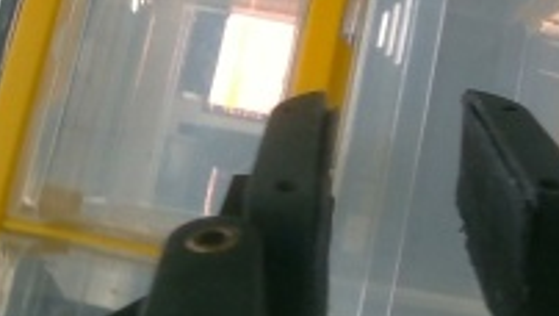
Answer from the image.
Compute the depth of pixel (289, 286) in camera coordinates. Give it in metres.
Roughly 0.071 m
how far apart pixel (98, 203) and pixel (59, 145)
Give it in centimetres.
Roughly 2.3 cm
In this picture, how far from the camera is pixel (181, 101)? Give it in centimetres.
Roughly 21.6 cm
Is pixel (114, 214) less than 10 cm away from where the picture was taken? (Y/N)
N
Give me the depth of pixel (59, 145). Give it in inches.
Roughly 8.3 in
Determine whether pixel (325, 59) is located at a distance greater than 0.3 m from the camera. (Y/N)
N
